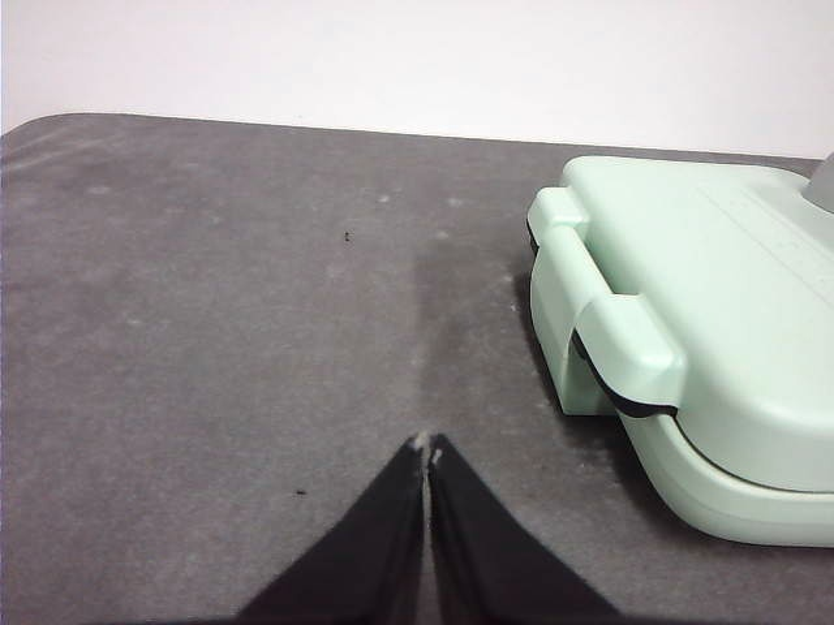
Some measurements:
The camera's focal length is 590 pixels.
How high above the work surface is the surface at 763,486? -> 5.4 centimetres
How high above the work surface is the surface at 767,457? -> 6.9 centimetres
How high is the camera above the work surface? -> 20.7 centimetres
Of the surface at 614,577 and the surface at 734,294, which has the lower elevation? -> the surface at 614,577
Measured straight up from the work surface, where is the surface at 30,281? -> 0.0 centimetres
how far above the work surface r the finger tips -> 11.4 centimetres
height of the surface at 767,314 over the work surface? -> 8.8 centimetres
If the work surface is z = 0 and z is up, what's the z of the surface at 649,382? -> 6.9 centimetres
